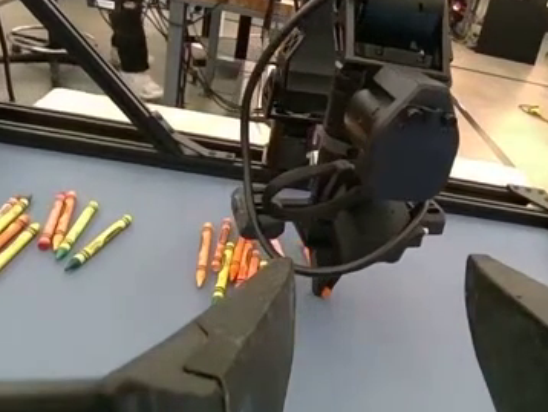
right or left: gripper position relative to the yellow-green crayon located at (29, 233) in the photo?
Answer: Right.
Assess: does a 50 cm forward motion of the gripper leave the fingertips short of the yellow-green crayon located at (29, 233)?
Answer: No.
